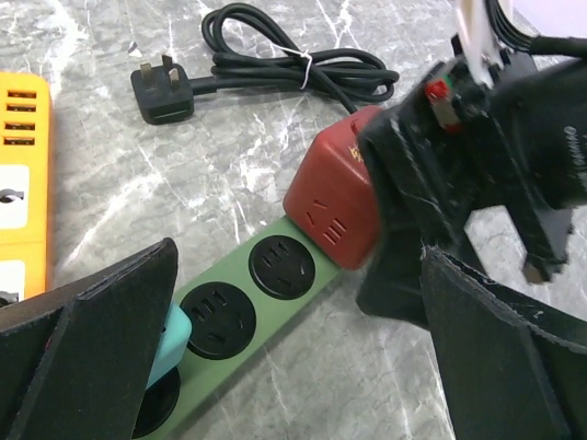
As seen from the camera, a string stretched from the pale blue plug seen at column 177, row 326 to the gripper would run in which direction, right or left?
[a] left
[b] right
[b] right
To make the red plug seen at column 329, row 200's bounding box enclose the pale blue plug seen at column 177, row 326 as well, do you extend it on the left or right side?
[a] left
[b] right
[a] left
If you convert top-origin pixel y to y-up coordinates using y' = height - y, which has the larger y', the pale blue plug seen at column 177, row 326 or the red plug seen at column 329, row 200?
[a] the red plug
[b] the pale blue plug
[a] the red plug
